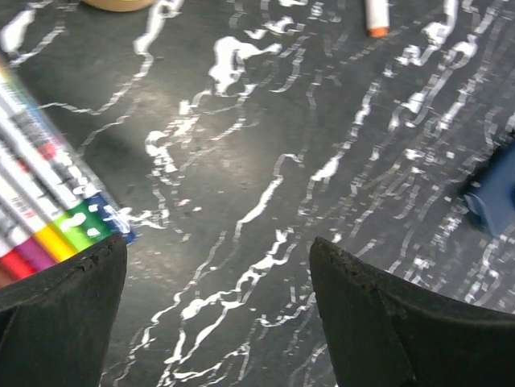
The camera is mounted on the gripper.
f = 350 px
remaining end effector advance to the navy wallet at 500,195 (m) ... 0.157
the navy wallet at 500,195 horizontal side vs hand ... right
